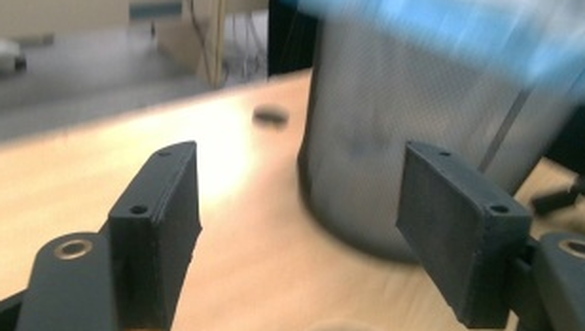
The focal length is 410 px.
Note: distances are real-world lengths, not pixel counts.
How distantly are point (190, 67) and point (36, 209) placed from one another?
66.58 inches

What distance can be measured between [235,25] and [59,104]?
93.1cm

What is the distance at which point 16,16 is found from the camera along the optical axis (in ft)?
3.93

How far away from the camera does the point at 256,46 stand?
2.05 metres

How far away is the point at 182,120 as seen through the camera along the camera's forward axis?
50.3 centimetres

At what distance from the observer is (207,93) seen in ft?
5.83

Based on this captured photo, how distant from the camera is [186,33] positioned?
1.84 metres

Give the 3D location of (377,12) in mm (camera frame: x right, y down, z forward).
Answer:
(43, -78, 209)

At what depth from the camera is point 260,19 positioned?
6.306ft

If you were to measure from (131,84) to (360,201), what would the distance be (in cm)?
164.2

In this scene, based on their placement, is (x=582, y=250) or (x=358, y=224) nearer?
(x=582, y=250)

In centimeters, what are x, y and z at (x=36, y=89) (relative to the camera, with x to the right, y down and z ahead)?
(-105.1, -31.1, 158.7)

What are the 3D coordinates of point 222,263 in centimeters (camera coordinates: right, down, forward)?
(-5.8, 8.1, 33.8)

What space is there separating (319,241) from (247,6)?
158.4 cm

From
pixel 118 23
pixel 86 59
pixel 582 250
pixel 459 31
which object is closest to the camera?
pixel 582 250

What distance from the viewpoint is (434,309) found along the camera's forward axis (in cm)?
34.0

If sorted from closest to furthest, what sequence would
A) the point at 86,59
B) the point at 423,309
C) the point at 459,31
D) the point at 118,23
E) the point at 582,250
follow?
1. the point at 582,250
2. the point at 459,31
3. the point at 423,309
4. the point at 118,23
5. the point at 86,59

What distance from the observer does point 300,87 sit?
2.063ft

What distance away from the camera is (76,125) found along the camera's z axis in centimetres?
143.4

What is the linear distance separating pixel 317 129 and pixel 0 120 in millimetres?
1483

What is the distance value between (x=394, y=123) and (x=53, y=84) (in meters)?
1.75

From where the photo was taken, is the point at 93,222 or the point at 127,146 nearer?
the point at 93,222
